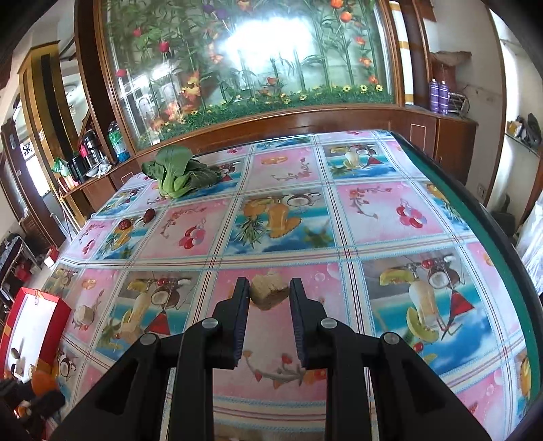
<question>What's the depth to the point at 122,174?</question>
<answer>approx. 1201 mm</answer>
<question>What's the depth to the point at 284,259?</question>
<answer>approx. 214 mm</answer>
<question>What's the depth to the point at 134,233?</question>
<answer>approx. 320 mm</answer>
